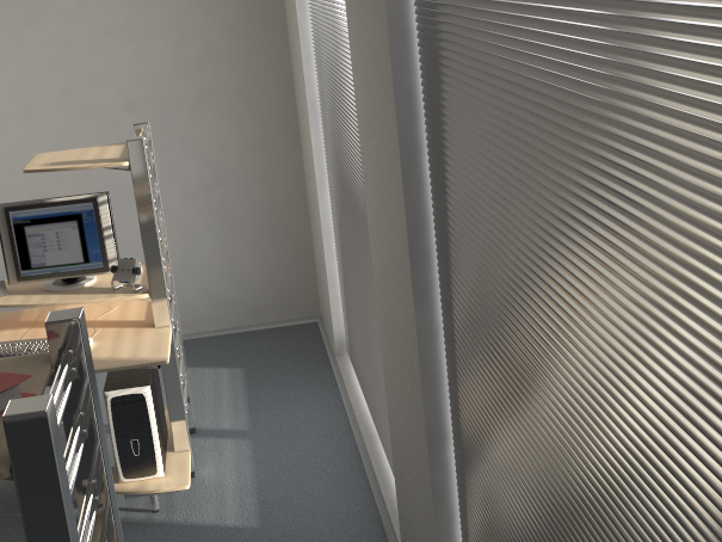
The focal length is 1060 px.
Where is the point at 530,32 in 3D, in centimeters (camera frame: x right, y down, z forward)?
(27, -39, 172)

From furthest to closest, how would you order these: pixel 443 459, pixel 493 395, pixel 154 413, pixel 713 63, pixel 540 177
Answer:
pixel 154 413, pixel 443 459, pixel 493 395, pixel 540 177, pixel 713 63

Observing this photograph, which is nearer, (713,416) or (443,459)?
(713,416)

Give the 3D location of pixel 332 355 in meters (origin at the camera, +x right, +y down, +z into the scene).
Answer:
(-0.16, 0.47, 6.00)

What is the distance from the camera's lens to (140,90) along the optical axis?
6.11 meters

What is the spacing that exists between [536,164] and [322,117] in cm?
369

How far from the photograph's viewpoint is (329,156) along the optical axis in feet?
17.4

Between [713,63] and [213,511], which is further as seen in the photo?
[213,511]

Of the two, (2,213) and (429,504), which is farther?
(2,213)

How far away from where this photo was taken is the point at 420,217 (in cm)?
281

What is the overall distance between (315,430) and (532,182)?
11.4 feet

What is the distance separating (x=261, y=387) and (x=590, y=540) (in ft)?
13.2

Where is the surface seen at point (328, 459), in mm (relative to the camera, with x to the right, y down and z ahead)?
(-149, 852, 4865)

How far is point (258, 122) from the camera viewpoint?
626cm

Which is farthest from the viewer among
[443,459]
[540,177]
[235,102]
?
[235,102]

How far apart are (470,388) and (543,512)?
1.86ft

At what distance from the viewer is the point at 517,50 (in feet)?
5.95

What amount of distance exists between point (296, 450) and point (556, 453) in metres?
3.15

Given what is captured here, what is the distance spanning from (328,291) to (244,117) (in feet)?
4.06

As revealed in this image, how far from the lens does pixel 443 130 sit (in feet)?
8.25

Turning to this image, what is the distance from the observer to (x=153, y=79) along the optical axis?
6.10m

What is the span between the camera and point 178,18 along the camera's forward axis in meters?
6.03

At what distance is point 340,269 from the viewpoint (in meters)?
5.58
